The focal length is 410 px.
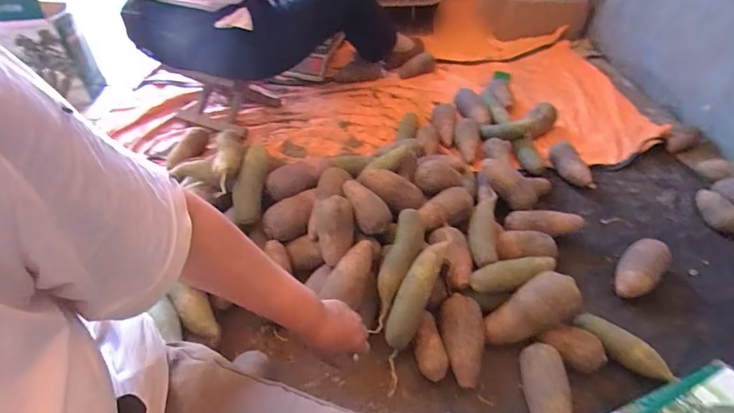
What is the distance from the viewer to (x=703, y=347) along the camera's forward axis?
78.3 centimetres

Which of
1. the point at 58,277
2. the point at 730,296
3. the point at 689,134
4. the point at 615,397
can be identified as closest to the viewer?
the point at 58,277

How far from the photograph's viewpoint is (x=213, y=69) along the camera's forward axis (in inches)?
40.54

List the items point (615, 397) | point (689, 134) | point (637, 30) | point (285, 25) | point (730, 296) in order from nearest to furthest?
point (615, 397) < point (730, 296) < point (285, 25) < point (689, 134) < point (637, 30)

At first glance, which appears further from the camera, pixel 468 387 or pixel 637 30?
pixel 637 30

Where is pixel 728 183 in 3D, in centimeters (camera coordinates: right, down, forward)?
(90.2, -5.7, 103.1)

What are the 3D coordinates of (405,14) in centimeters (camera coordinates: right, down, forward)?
(14.2, -71.0, 153.2)

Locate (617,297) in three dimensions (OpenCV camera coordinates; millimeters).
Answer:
(511, 185, 842)

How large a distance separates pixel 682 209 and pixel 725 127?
1.015 feet

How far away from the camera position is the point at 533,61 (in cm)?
149.6

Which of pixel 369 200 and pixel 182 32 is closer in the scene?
pixel 369 200

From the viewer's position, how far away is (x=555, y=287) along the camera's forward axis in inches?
28.53

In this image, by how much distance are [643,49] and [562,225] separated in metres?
0.826

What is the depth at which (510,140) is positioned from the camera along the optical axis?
1.136 meters

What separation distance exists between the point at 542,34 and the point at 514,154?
659 mm

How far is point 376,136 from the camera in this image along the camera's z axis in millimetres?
1219

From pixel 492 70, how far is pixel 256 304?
4.406 feet

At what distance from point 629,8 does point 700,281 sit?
96.6 centimetres

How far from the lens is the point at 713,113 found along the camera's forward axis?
1140mm

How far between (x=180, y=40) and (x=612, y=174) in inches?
44.95

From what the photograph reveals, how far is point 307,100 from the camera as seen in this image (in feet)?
4.344

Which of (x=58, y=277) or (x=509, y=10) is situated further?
(x=509, y=10)

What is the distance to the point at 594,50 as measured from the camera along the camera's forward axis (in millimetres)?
1552
